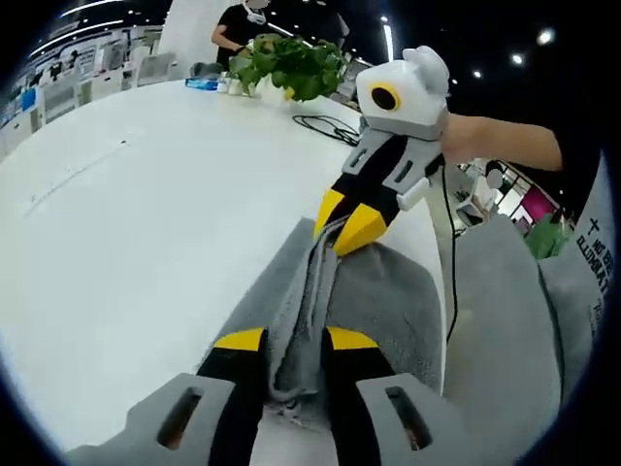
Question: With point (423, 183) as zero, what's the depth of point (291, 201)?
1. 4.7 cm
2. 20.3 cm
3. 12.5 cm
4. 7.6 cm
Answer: 3.

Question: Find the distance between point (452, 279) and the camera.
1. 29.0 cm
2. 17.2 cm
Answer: 1.

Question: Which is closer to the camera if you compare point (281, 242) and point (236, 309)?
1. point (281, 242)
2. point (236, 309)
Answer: 2.

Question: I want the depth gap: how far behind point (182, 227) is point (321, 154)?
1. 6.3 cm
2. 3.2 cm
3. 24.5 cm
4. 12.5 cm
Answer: 3.

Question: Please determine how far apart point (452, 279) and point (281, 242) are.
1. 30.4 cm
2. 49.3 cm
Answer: 1.

